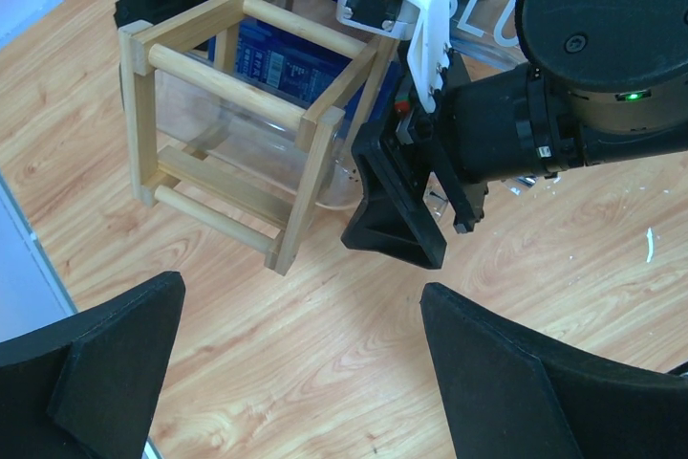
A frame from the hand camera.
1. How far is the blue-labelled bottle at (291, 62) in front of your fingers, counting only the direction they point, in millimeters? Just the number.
253
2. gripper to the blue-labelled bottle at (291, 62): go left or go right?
left
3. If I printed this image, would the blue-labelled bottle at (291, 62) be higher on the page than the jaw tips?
yes
